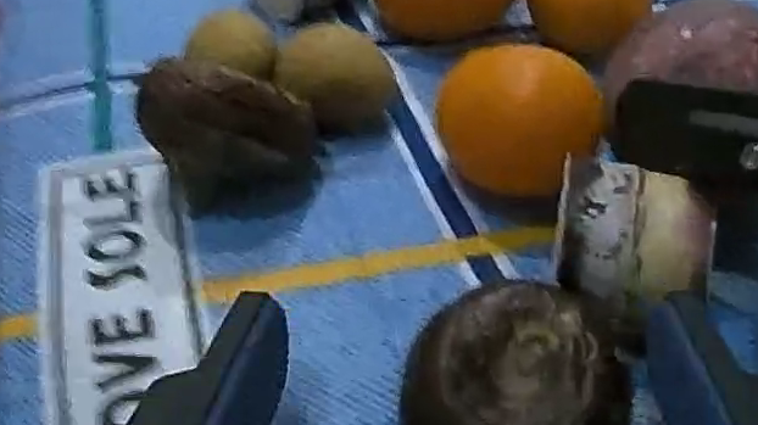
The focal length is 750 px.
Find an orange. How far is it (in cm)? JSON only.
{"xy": [518, 107], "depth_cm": 15.8}
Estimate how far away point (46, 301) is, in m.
0.139
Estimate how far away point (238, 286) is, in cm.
14.8
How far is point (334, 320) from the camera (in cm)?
14.4
